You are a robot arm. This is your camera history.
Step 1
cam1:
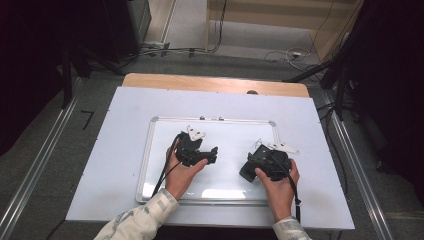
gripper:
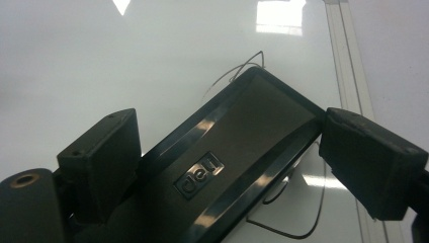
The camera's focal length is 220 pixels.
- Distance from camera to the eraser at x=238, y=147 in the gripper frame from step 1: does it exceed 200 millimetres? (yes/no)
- No.
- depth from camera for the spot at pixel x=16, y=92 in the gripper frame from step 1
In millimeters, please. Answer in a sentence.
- Looking through the camera, the spot at pixel x=16, y=92 in the gripper frame from step 1 is about 164 millimetres away.
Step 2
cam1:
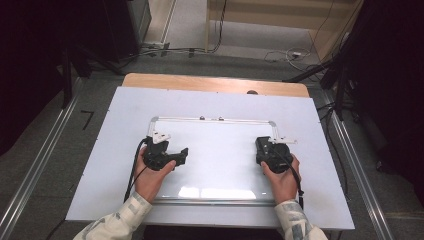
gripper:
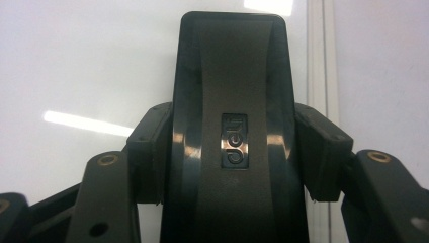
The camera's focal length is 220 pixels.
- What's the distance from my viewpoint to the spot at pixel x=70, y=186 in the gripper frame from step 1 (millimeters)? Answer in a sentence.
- The distance between the lens and the spot at pixel x=70, y=186 in the gripper frame from step 1 is 62 millimetres.
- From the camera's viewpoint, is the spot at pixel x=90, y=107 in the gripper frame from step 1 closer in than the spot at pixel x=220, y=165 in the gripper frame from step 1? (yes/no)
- No.
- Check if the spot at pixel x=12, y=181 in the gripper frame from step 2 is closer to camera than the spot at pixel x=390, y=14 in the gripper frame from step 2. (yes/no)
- Yes.
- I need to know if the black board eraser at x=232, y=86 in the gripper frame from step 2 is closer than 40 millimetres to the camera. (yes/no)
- No.
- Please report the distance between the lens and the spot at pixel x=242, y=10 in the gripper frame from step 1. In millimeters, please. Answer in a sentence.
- The camera is separated from the spot at pixel x=242, y=10 in the gripper frame from step 1 by 187 millimetres.
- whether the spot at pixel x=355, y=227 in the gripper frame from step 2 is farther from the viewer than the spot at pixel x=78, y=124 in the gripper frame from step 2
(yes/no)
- No.
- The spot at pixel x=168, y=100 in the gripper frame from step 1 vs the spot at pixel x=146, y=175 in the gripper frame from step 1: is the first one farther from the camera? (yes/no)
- Yes.
